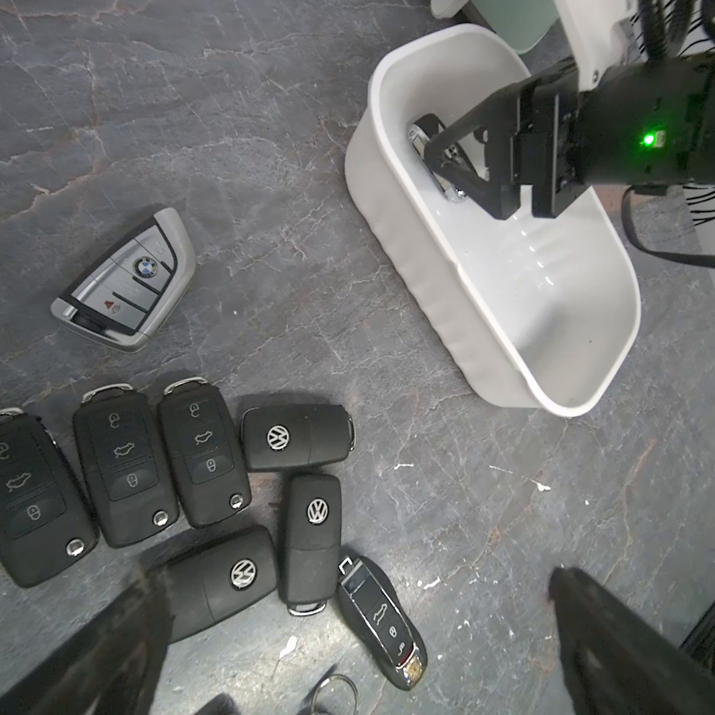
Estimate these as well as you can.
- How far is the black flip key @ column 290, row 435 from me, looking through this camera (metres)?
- Approximately 0.223 metres.
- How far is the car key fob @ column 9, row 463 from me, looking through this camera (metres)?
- Approximately 0.166 metres.
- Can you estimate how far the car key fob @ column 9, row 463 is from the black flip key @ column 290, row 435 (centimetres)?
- Best guess: 12.0 centimetres.
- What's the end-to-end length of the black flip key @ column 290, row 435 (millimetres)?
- 65 millimetres end to end.
